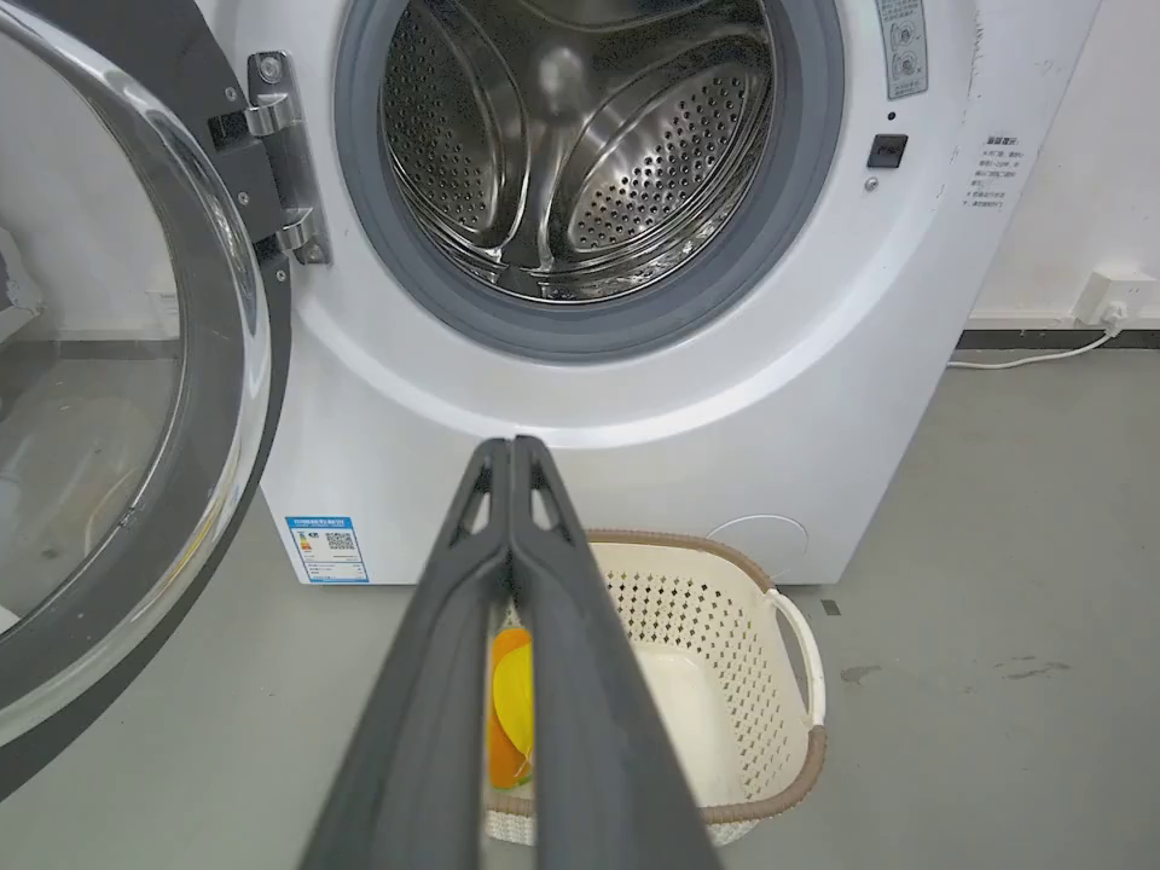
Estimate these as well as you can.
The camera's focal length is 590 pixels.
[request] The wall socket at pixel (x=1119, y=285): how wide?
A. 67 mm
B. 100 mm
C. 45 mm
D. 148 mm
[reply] B. 100 mm
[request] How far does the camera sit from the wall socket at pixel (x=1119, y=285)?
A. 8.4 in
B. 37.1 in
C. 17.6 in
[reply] B. 37.1 in
